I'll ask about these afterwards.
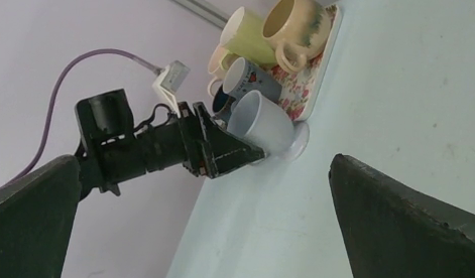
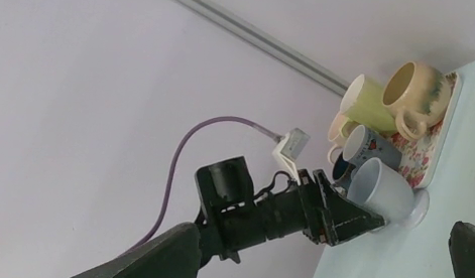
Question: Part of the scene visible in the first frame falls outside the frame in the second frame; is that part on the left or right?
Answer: Right

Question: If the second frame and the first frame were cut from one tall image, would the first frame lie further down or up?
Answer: Down

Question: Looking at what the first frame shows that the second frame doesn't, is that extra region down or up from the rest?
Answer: Down

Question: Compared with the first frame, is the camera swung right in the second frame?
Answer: No

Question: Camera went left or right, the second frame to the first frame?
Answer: Right

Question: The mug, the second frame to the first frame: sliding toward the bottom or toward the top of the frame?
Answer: Toward the top

